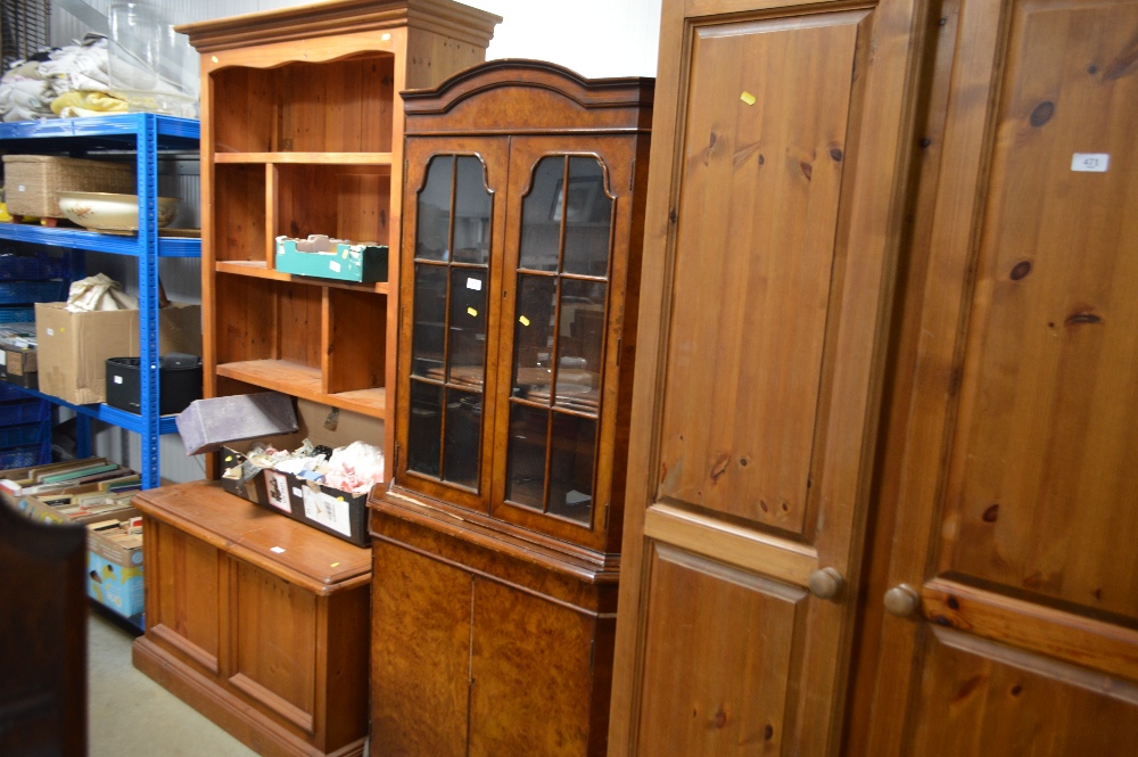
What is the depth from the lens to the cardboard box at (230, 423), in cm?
274.4
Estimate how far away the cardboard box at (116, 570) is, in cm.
293.2
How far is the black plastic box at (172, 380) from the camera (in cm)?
304.7
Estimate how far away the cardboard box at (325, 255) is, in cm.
236.7
